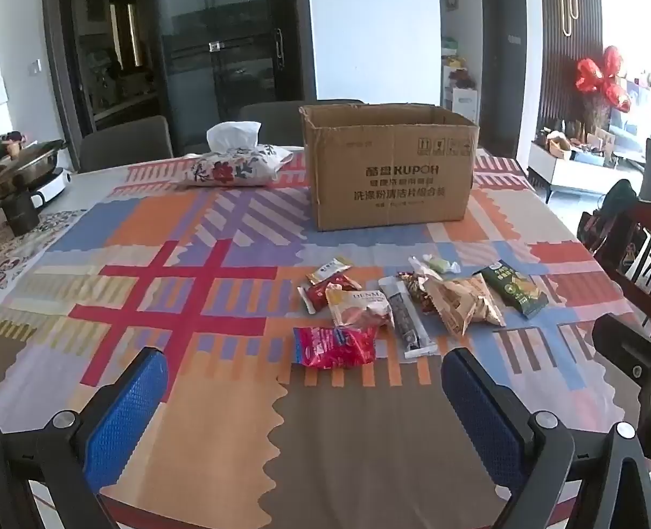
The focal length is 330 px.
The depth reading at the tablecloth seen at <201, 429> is 9.1 inches.
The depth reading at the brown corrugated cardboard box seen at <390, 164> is 16.0 inches.
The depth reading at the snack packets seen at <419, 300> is 13.3 inches.
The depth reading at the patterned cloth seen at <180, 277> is 15.4 inches.
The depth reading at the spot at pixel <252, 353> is 11.7 inches.
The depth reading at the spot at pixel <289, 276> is 15.2 inches.
